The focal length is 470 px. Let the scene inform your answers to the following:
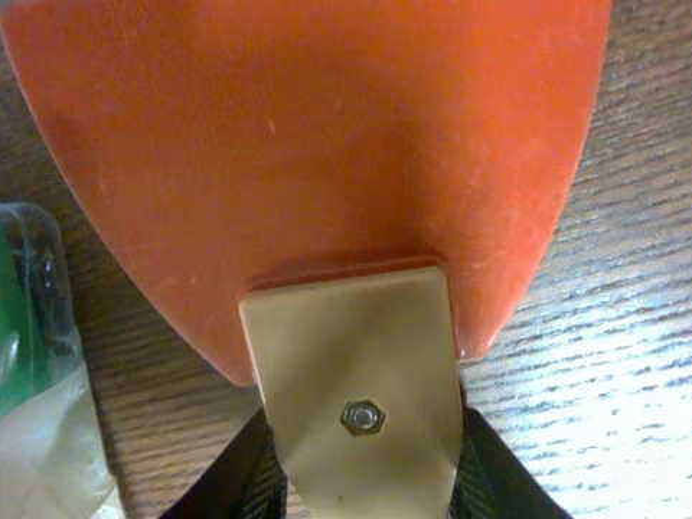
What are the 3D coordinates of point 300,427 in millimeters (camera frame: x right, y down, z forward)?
(-8, 30, 83)

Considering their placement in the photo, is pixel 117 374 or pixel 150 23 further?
pixel 117 374

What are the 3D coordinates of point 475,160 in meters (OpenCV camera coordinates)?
(0.023, -0.018, 0.083)

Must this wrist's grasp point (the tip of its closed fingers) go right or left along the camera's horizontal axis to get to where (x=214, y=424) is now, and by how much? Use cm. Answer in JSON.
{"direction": "left", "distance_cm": 3.3}

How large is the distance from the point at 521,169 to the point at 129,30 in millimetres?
74

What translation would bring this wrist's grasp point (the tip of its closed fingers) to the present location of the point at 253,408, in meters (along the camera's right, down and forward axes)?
(-0.024, -0.002, 0.009)

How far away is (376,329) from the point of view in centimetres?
7.8

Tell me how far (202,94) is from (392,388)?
0.204ft

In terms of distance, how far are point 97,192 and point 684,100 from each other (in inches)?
4.24

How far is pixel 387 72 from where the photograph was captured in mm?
81

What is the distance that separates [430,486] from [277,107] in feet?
0.241

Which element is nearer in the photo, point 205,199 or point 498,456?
point 498,456

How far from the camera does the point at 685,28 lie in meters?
0.074

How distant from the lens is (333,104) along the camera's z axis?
83 mm

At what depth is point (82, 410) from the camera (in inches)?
4.01

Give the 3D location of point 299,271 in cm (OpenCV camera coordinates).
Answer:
(-0.9, 0.2, 9.1)

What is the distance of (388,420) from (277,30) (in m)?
0.070

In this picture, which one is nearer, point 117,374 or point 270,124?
point 270,124

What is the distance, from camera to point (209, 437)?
0.107 meters

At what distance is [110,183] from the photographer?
9.1 centimetres

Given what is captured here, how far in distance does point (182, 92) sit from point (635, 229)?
0.086 metres

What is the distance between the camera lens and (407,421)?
81mm

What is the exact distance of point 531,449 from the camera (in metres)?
0.098

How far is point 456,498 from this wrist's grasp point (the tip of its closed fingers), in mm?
22
